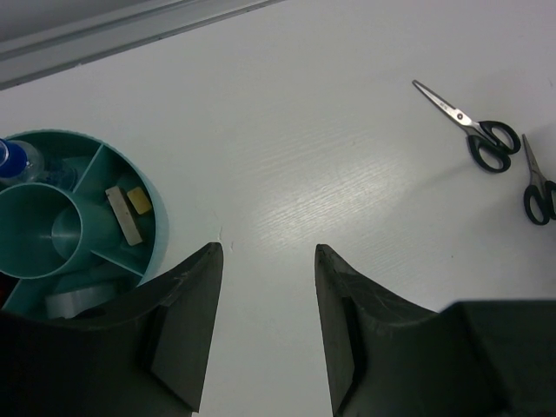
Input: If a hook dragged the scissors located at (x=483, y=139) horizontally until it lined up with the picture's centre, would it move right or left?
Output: Left.
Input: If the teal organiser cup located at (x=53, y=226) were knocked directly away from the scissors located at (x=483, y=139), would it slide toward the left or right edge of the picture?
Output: Left.
